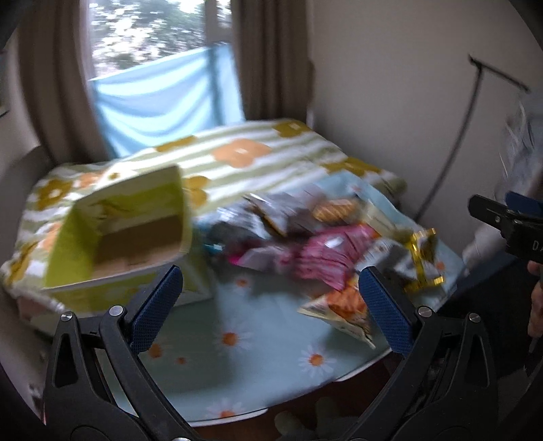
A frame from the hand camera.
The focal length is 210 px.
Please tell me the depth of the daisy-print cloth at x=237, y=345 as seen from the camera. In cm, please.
~26.0 cm
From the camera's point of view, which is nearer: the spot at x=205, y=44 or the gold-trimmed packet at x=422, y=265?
The gold-trimmed packet at x=422, y=265
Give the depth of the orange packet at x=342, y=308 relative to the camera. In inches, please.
~9.1 in
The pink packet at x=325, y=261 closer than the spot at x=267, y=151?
Yes
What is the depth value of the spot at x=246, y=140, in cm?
~114.5 cm
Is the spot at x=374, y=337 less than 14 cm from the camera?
No
